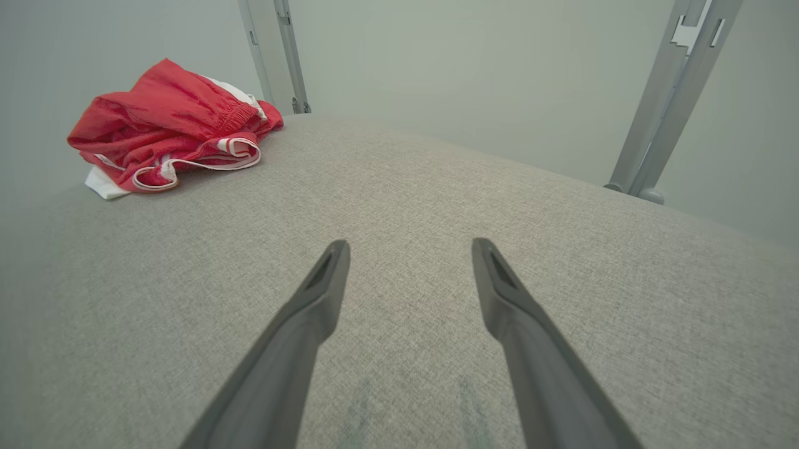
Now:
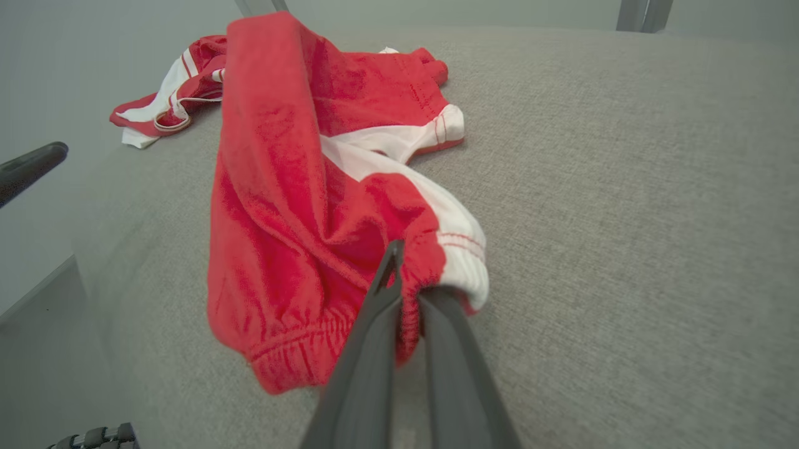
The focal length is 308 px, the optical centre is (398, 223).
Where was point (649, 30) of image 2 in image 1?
[638, 188]
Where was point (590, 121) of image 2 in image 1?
[656, 321]
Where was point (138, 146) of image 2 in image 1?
[104, 196]
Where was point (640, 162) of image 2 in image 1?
[725, 396]
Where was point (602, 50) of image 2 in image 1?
[641, 228]
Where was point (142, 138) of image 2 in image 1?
[112, 188]
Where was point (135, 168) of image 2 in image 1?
[88, 224]
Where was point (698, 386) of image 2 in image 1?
out of view
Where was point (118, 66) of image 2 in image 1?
[112, 91]
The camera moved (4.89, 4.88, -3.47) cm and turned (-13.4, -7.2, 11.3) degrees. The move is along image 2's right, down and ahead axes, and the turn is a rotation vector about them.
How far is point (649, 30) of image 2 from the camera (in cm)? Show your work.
Same point in image 1: (638, 188)
Lens distortion: too large to triangulate
Depth: about 47.3 cm
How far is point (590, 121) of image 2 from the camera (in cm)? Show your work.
Same point in image 1: (656, 321)
Lens distortion: small
Corrected for the turn = (656, 321) rotated by (13.4, 7.2, -11.3) degrees = (730, 193)
Shift in x = 730 - 590 = 140 px
Pixels from centre = 730 - 398 = 332 px
Depth = (focal length * move right - pixels from centre * move ahead) / shift = (308 * 4.89 - 332 * (-3.47)) / 140 = (1506.12 - (-1152.04)) / 140 = 2658.16 / 140 = 19.0 cm
